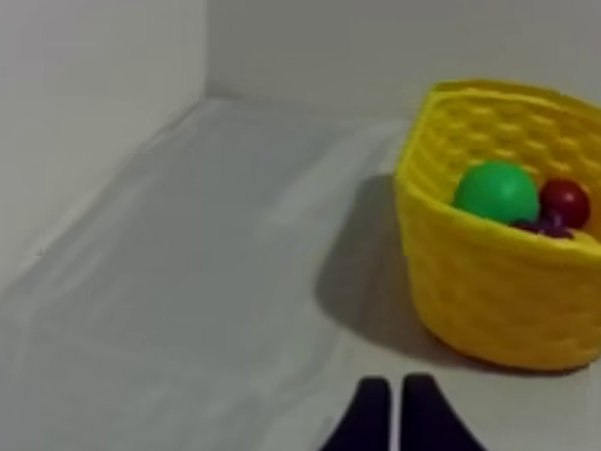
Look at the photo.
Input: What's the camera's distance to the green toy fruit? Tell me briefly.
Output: Estimated at 44.3 centimetres.
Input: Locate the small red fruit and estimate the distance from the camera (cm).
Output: column 565, row 201, 48.9 centimetres
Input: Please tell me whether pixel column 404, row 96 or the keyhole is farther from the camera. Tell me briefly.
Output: I'd need a view that shows the keyhole, and this one doesn't.
